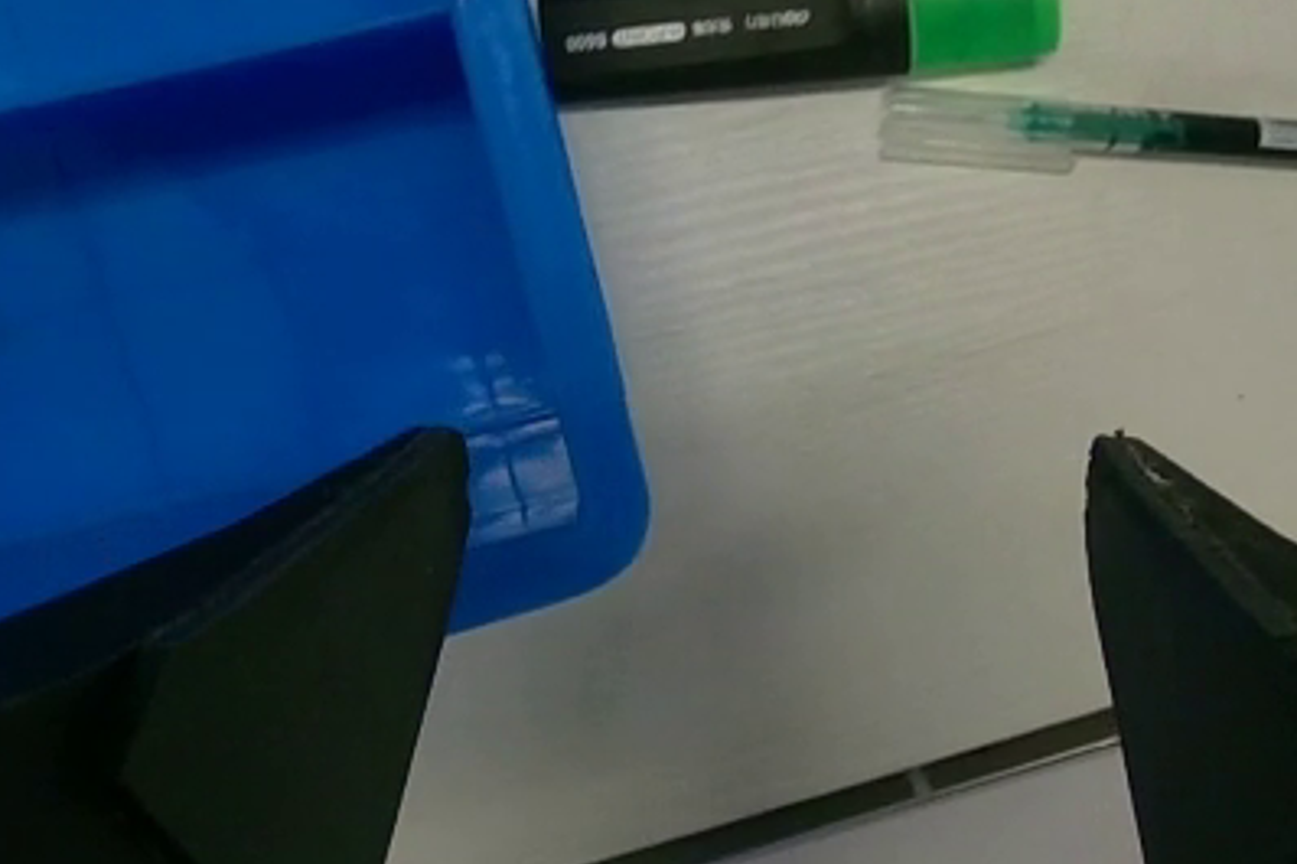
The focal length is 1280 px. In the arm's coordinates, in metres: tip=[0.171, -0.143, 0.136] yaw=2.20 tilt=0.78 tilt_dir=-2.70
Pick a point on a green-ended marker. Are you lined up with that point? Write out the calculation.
Green-ended marker: pixel (780, 21)
Going straight down, the gripper lands at: (687, 318)
Error right in the picture ≈ 0.018 m
Error up in the picture ≈ 0.061 m
Picture right, in the arm's axes = (cos(yaw), sin(yaw)) = (cos(2.20), sin(2.20)) = (-0.589, 0.808)
Picture up, in the arm's axes = (-sin(yaw), cos(yaw)) = (-0.808, -0.589)
Move = error right × picture right + error up × picture up = 0.018 × (-0.589, 0.808) + 0.061 × (-0.808, -0.589) = (-0.060, -0.021) m
Target = tip + move = (0.171, -0.143) + (-0.060, -0.021) = (0.111, -0.164) m
Distance to move = √((-0.060)² + (-0.021)²) = 0.064 m
Lined up (within 0.02 m)? 0.064 ≥ 0.02, so no
